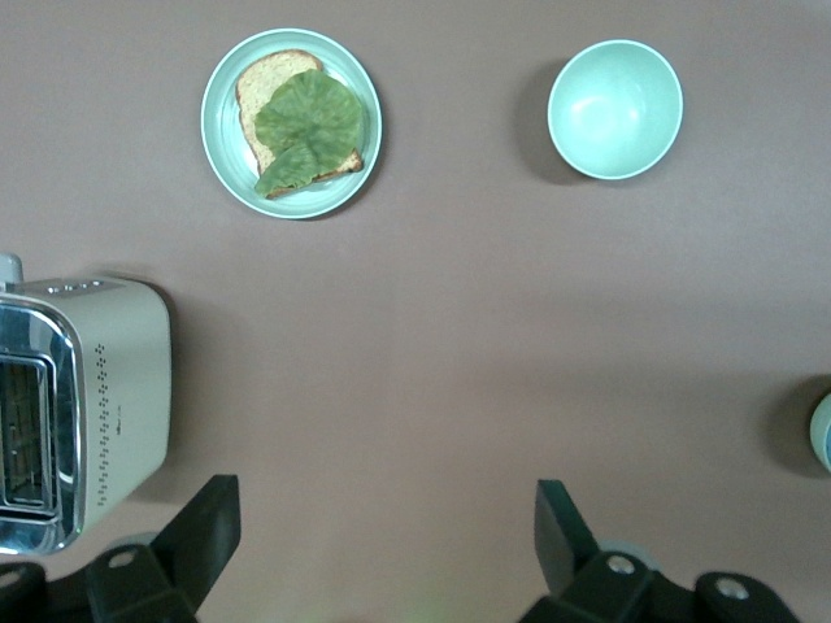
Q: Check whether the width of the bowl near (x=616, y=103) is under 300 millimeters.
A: yep
